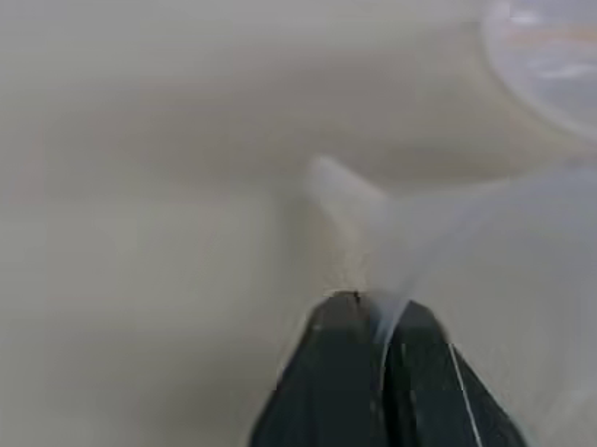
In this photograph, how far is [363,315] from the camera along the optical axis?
0.08m

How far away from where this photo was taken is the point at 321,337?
0.07 meters

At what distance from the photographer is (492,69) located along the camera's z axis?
17.3cm

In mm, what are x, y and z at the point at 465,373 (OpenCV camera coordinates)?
(20, 18, 68)

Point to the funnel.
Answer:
(498,252)

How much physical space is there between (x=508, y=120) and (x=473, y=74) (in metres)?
0.02

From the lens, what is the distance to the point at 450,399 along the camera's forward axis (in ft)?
0.21

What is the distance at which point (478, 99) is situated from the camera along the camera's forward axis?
16.4cm

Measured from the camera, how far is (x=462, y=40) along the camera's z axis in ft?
0.59

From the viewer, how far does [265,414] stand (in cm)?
6.2

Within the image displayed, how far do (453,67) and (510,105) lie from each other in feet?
0.07

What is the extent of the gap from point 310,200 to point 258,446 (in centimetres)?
7.7

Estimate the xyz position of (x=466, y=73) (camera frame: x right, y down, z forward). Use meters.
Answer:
(0.049, -0.044, 0.170)

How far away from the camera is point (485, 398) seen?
0.07 metres
